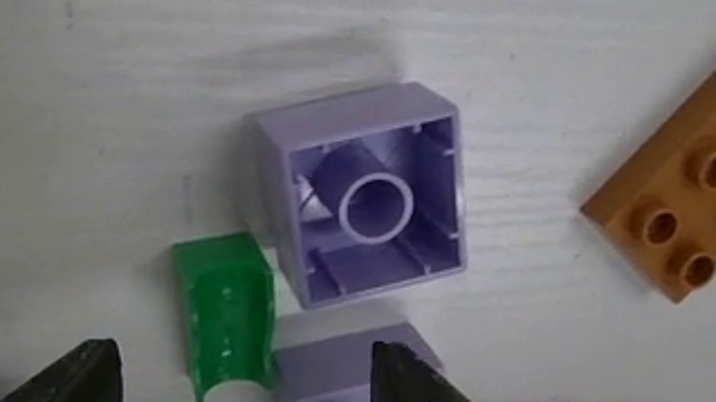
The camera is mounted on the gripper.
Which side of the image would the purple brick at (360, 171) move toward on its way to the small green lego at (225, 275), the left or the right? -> Left
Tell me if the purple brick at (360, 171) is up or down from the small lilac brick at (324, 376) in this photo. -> Up
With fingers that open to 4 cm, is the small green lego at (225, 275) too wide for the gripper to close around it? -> No
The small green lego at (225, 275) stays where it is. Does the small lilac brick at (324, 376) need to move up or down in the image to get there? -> Up
